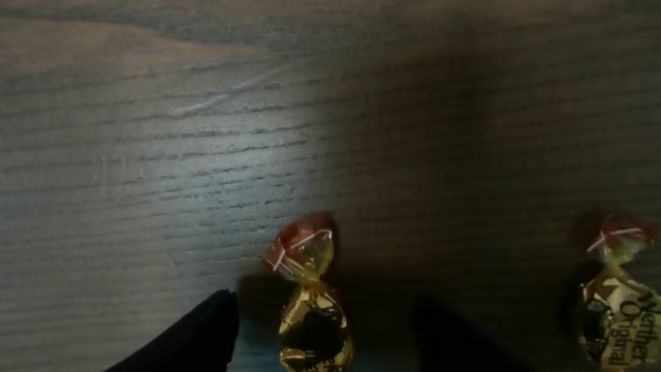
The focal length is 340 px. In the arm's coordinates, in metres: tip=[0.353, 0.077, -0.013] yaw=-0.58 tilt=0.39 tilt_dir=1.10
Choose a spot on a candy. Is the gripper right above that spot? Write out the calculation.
Candy: at (309, 309)
Going straight down, the gripper lands at: (329, 293)
Gap right in the image ≈ -0.004 m
Gap up in the image ≈ 0.001 m
Image right, in the arm's axes = (cos(yaw), sin(yaw)) = (cos(-0.58), sin(-0.58)) = (0.836, -0.548)
Image up, in the arm's axes = (-sin(yaw), cos(yaw)) = (0.548, 0.836)
Move = gap right · image right + gap up · image up = -0.004 · (0.836, -0.548) + 0.001 · (0.548, 0.836) = (-0.003, 0.003) m
Goal = tip + move = (0.353, 0.077) + (-0.003, 0.003) = (0.350, 0.080) m
Length of the move = √((-0.003)² + 0.003²) = 0.004 m
Lined up (within 0.02 m)? 0.004 < 0.02, so yes
